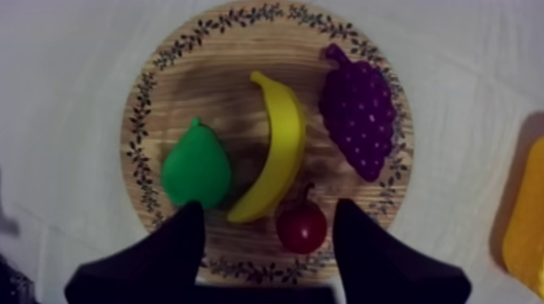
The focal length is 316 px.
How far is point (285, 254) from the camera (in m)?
0.307
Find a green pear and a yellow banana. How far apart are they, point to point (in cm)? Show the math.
Green pear: pixel (196, 168), depth: about 27.0 cm
Yellow banana: pixel (279, 158), depth: about 28.1 cm
Offset across the image: about 7.4 cm
Depth offset = 28.1 - 27.0 = 1.1 cm
Distance = sqrt(offset across the image^2 + depth offset^2) = sqrt(7.4^2 + 1.1^2) = 7.5 cm
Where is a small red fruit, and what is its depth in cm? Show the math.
Pixel: (302, 227)
Edges: (276, 230), (323, 213)
Apparent size = sqrt((323 - 276)^2 + (230 - 213)^2) = 50 px
Physical size: about 4.5 cm
Depth = focal length * physical size / apparent size = 316 * 4.5 / 50 = 28.4 cm
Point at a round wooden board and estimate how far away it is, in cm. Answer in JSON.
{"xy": [219, 88], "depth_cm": 31.4}
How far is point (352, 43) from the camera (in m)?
0.305
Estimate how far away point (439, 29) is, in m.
0.315
